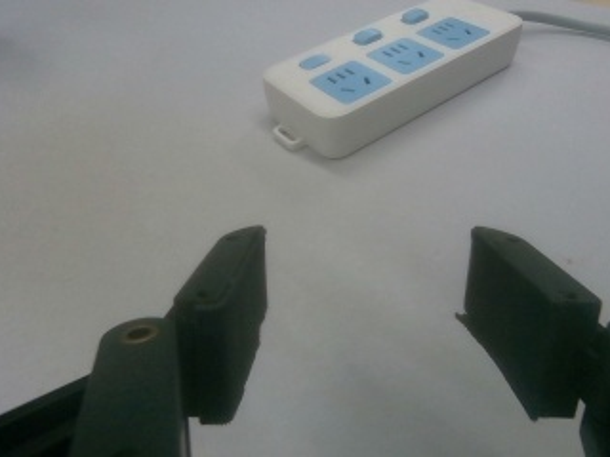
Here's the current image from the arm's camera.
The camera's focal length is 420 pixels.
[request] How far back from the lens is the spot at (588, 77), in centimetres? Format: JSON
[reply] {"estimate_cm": 25.9}
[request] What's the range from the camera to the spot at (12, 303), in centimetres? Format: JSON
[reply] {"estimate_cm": 19.0}
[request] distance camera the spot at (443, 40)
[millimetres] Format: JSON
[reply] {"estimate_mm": 247}
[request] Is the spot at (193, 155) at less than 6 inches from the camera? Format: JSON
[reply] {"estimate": false}
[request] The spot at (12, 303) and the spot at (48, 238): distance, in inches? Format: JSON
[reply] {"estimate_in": 1.4}
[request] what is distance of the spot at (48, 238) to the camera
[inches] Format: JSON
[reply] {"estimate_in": 8.4}
